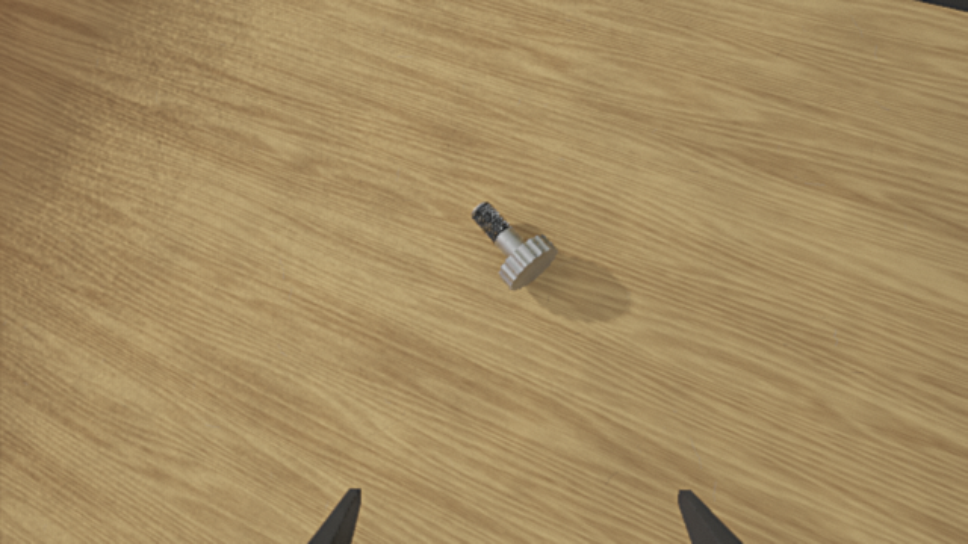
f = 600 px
- side-to-side offset of the point at x=867, y=46 from fingertips
I need it in centimeters. Roughly is fine. Tell me briefly.
- 24 cm to the right.
- how much sideways and how much vertical for the gripper to target the point at x=947, y=500
I need it in centimeters. Roughly is fine. Reply in plain English.
- 23 cm to the right and 11 cm down in the end effector's frame.
- For alignment with the point at x=593, y=423, would you move the gripper left or right? Tell me briefly.
- Right, judging by the image.
- Quick sanity check: is the bolt closer than 50 cm to the end effector tips?
- Yes.
